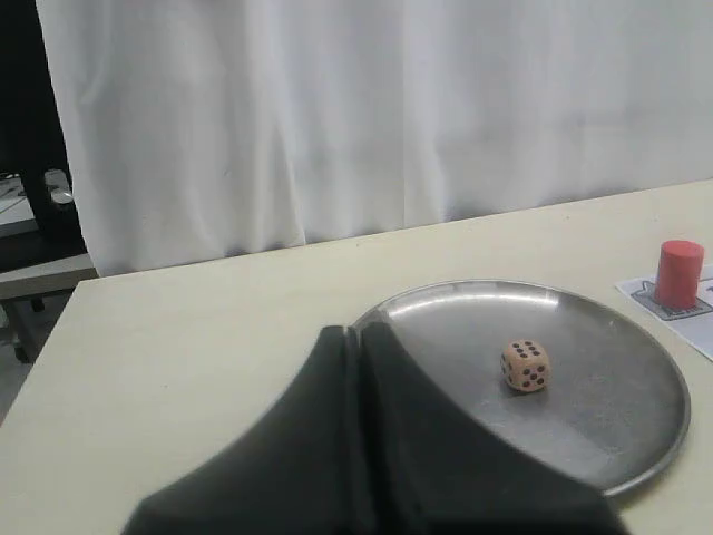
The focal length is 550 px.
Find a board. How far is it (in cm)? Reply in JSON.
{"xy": [695, 326], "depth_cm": 48.0}
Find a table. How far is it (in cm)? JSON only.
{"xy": [202, 334], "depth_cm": 53.2}
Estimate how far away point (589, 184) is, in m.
0.76
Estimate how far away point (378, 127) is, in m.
0.66
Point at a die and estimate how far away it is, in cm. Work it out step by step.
Position in the image: (524, 367)
Edges: (525, 340), (525, 392)
Size in the image = 392 − 340 = 52 px
Actual size ≈ 3.8 cm
Depth = focal length × actual size / size in the image = 550 × 3.8 / 52 = 40.2 cm
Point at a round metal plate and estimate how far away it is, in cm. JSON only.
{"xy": [624, 418], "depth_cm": 37.8}
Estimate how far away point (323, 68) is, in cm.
61.6
